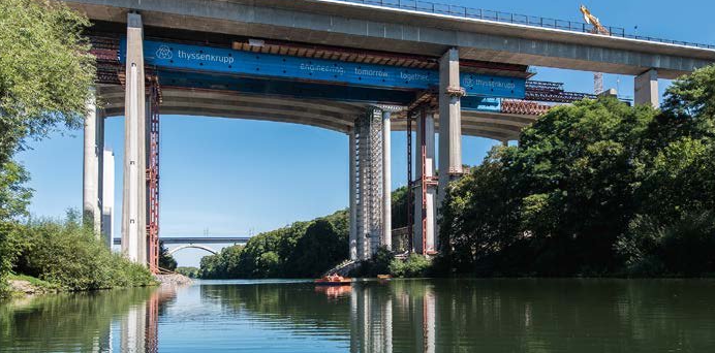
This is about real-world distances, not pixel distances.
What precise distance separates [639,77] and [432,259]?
24.5 meters

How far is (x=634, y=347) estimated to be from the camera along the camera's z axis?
9246mm

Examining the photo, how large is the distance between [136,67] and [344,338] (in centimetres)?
4035

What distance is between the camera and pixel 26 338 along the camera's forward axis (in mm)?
12067

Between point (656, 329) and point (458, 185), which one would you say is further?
point (458, 185)

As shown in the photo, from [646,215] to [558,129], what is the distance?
1143 centimetres

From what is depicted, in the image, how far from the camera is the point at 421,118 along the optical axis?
209ft

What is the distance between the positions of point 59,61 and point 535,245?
33.2m

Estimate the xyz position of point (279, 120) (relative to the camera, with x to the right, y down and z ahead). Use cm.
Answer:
(-773, -560, 7029)

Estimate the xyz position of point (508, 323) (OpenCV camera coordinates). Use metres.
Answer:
(2.76, 2.68, 12.86)

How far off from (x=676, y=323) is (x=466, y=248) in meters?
39.9

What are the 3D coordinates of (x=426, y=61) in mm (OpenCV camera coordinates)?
(5625, -9419, 57491)

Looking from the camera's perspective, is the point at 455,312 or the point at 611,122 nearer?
the point at 455,312

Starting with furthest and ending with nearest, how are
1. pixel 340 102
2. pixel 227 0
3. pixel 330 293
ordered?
pixel 340 102, pixel 227 0, pixel 330 293

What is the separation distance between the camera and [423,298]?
73.8 feet

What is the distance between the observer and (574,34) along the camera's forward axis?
55.0 m

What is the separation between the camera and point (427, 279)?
49882mm

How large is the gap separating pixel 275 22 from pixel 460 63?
16.9 meters

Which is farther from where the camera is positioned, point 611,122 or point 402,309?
point 611,122

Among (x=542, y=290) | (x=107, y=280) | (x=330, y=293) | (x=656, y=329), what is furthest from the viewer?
(x=107, y=280)

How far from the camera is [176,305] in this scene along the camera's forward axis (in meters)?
22.7

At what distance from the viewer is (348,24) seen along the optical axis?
52.0 m

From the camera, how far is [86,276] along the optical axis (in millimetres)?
34581
